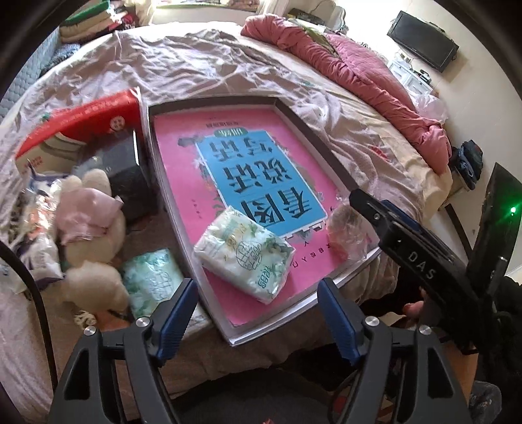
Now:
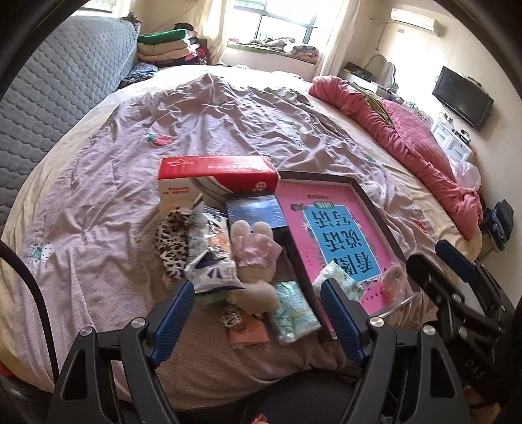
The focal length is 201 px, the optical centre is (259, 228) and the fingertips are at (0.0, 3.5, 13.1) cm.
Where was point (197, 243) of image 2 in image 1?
[21, 226]
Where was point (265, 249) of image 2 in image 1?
[88, 211]
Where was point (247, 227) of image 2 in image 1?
[75, 184]
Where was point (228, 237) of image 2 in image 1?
[56, 206]
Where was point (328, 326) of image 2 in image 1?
[219, 322]
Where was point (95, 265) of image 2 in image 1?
out of view
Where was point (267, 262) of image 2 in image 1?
[96, 229]
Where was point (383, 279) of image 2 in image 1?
[328, 225]
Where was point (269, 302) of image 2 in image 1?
[104, 295]
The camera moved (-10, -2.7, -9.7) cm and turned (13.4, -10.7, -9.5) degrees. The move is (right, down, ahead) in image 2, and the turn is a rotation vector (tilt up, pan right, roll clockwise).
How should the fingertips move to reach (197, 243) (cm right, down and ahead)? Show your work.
Match in image 1: (21, 226)
Lens distortion: too large to triangulate
Depth by eye ~ 19.4 cm
Right of the camera ~ -6.2 cm
Down from the camera ~ 1.6 cm
From the fingertips = (right, down, depth) - fingertips = (-6.2, 1.6, 19.4) - (0.0, 3.5, 13.1) = (-6.2, -1.9, 6.3) cm
Would the fingertips close on that exact spot? no
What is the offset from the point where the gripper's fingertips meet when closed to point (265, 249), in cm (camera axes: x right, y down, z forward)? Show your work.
Match in image 1: (88, 211)
Lens distortion: too large to triangulate
Depth by eye ~ 21.8 cm
Right of the camera = (x - centre x) * depth / focal length = (265 - 259) * 21.8 / 201 = 0.7 cm
Down from the camera = (y - centre y) * depth / focal length = (249 - 228) * 21.8 / 201 = 2.3 cm
From the fingertips = (right, down, depth) - fingertips = (0.7, 2.3, 21.8) - (0.0, 3.5, 13.1) = (0.7, -1.2, 8.7) cm
Would the fingertips close on that exact spot? no
